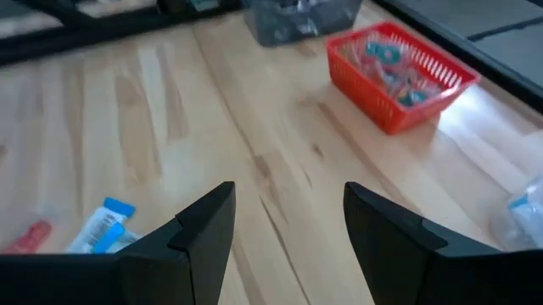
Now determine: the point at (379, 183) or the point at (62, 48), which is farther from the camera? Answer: It's the point at (62, 48).
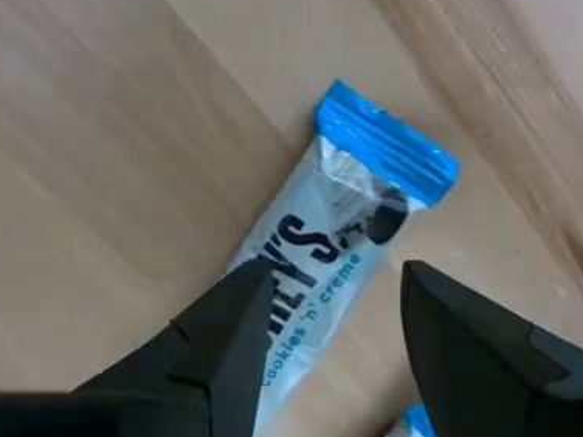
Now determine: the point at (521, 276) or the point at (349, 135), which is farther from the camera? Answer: It's the point at (521, 276).
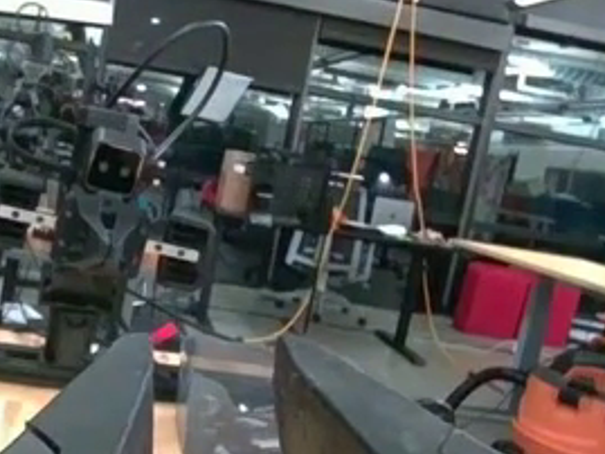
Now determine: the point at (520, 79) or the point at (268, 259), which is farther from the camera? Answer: It's the point at (520, 79).
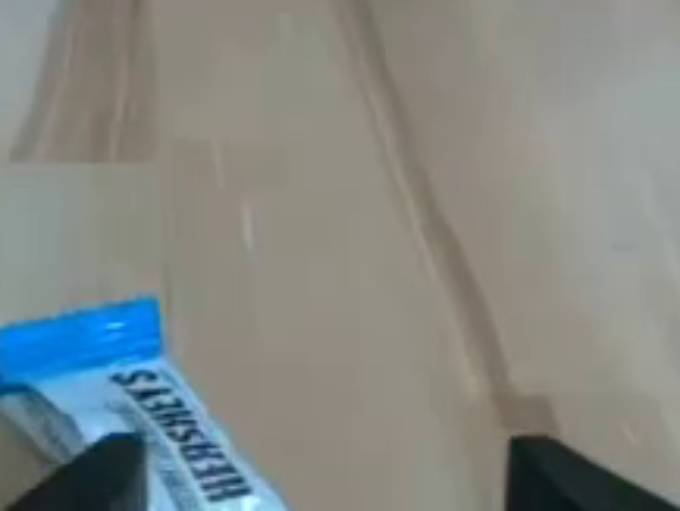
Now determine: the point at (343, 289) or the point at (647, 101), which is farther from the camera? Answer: It's the point at (647, 101).
